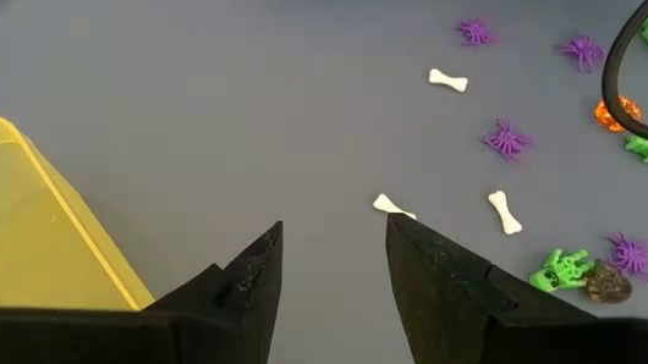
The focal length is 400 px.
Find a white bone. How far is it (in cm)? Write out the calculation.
Position in the image: (511, 226)
Opposite edges: (494, 192), (515, 232)
Span in pixels = √((515 - 494)² + (232 - 192)²) = 45 px
Real span ≈ 2.5 cm
Distance from the camera = focal length · real span / span in pixels = 400 · 2.5 / 45 = 22.2 cm
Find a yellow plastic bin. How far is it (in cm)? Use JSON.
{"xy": [4, 243], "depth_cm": 21.6}
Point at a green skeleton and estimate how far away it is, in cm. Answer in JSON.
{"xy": [560, 275], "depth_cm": 20.9}
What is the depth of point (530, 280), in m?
0.216
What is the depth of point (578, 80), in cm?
26.8
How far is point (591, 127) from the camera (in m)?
0.254
